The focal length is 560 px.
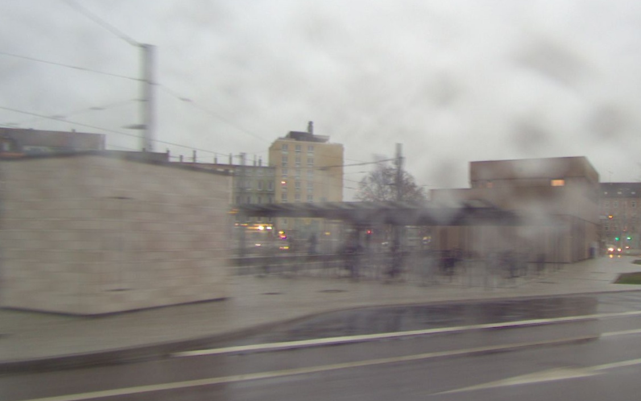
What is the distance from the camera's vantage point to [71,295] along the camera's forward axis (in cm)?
1053

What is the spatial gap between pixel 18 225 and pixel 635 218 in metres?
16.4

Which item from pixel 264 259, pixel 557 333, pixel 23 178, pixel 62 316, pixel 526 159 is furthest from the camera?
pixel 526 159

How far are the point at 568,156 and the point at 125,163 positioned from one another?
37477 mm

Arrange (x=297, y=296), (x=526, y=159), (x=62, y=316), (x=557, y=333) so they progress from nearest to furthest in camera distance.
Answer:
(x=557, y=333), (x=62, y=316), (x=297, y=296), (x=526, y=159)

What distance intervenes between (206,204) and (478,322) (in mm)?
6604

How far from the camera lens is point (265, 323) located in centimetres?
930

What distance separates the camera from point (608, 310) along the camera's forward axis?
10.7m

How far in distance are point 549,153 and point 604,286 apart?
94.9ft

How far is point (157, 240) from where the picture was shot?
1166 cm

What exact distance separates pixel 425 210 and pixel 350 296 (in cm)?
692

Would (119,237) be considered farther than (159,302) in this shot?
No

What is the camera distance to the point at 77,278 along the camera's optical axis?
1041 centimetres

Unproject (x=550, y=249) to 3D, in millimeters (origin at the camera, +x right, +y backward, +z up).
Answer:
(14090, -32856, -2879)

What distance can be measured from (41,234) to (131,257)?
1580 mm

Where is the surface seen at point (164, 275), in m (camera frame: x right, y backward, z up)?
(-3.14, -11.84, -1.49)

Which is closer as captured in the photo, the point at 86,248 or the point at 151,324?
the point at 86,248

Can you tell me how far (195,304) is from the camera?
12.2 meters

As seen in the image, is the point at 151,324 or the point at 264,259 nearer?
the point at 151,324

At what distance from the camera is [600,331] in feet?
26.7

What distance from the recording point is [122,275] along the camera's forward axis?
36.0 ft

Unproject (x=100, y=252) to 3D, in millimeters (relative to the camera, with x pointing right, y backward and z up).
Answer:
(-3902, -10580, -914)

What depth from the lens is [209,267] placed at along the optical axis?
1294 cm
